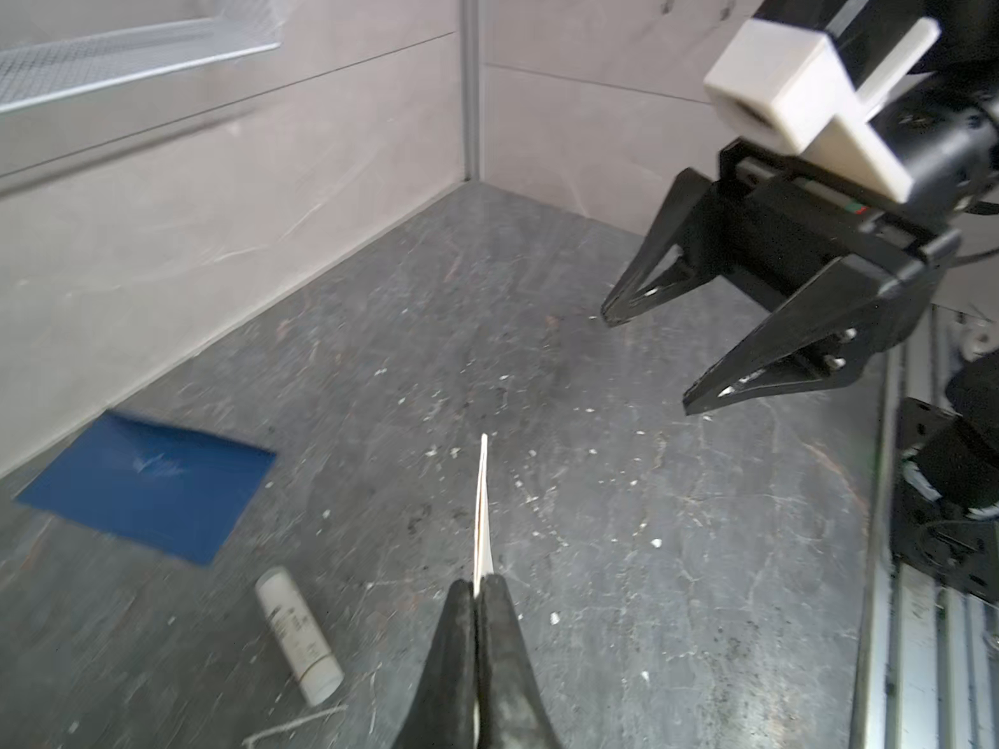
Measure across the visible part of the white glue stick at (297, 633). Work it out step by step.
Real span ≈ 10.0 cm
Edge pixels: (267, 570), (329, 697)
Span in the image = sqrt((329 - 267)^2 + (697 - 570)^2) = 141 px
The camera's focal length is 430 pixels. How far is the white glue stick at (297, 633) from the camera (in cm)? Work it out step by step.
Depth = focal length * real span / span in the image = 430 * 10.0 / 141 = 30.5 cm
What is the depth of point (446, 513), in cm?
39.9
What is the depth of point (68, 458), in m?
0.436
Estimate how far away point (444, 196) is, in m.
0.817
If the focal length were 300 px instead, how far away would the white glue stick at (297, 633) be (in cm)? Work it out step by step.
Depth = focal length * real span / span in the image = 300 * 10.0 / 141 = 21.3 cm
